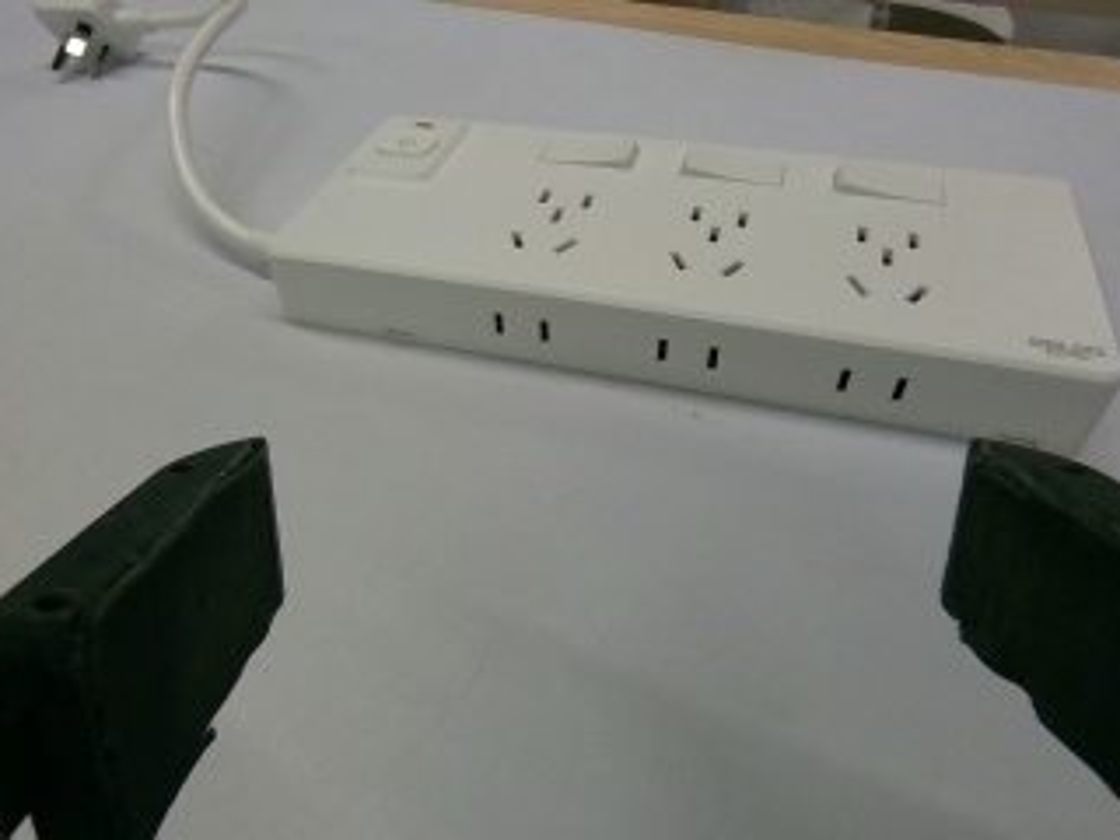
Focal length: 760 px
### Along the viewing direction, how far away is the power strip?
roughly 0.195m

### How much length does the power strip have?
roughly 0.211m

